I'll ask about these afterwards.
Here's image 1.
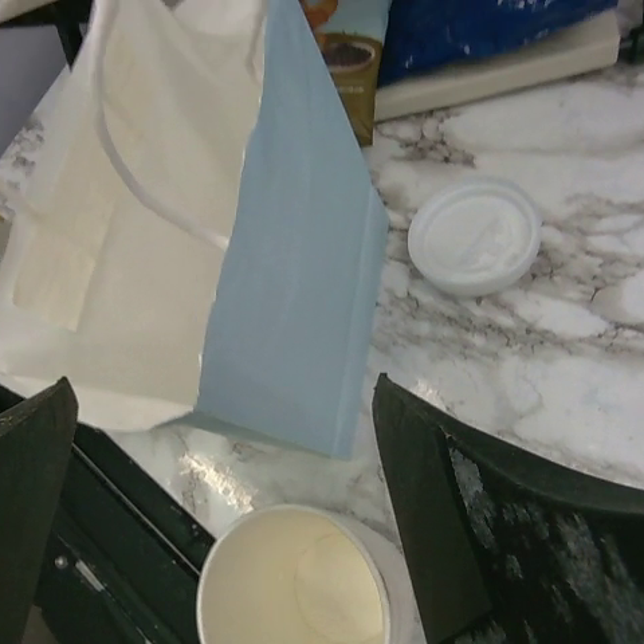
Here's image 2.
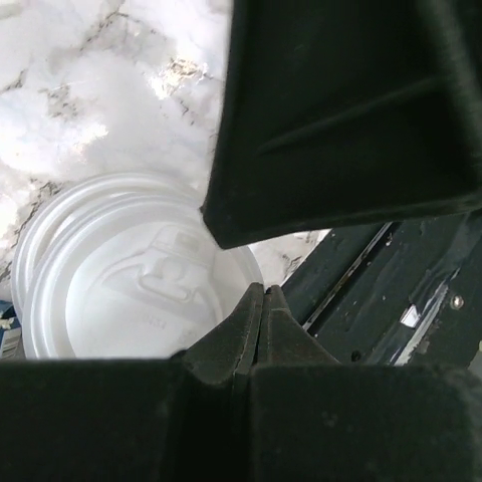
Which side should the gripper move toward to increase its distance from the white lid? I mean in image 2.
right

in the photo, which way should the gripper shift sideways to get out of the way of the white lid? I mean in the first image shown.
left

